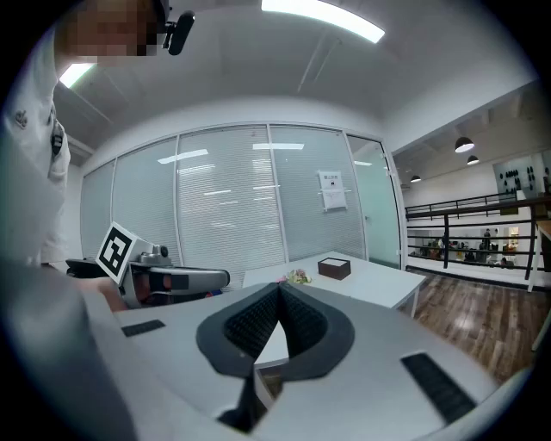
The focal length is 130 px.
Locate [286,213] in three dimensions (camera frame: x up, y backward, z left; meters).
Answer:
(0.071, -1.397, -0.084)

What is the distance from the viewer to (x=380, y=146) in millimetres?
1876

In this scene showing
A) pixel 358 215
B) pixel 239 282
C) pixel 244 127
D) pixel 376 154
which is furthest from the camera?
pixel 376 154

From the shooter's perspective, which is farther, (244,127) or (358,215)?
(358,215)

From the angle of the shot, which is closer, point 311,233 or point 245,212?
point 245,212

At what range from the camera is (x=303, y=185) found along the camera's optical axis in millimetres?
1452

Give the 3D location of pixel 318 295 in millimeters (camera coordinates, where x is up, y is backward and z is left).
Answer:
(-52, -81, -27)

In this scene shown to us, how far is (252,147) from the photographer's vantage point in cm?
137.1

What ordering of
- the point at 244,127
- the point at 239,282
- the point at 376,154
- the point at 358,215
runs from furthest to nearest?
the point at 376,154
the point at 358,215
the point at 244,127
the point at 239,282

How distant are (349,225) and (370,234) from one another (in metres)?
0.51

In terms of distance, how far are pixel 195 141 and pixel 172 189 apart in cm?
61.8

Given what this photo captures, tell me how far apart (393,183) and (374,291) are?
88.28 inches

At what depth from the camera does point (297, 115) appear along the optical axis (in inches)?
59.34

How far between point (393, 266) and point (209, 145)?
340.4 centimetres

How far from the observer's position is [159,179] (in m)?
1.16

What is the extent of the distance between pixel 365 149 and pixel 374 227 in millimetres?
1301

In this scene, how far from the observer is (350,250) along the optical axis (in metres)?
1.53

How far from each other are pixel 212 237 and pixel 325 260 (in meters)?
1.09

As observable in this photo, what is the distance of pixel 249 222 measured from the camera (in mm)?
1313

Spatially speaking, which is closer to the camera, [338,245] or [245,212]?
[245,212]

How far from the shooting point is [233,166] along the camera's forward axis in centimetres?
131.9

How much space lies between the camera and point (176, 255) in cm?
115.0

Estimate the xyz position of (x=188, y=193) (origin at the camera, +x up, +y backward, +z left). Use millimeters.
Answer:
(282, -1216, 954)
